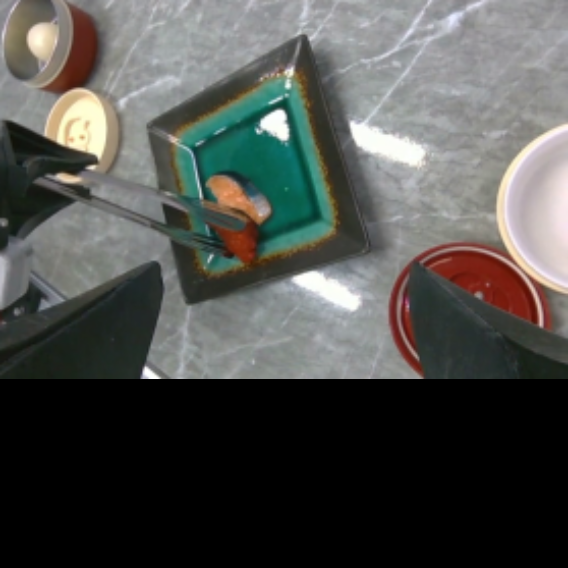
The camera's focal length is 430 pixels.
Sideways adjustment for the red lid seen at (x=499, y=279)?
Right: 160 millimetres
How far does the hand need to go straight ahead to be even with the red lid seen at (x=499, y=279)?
96 millimetres
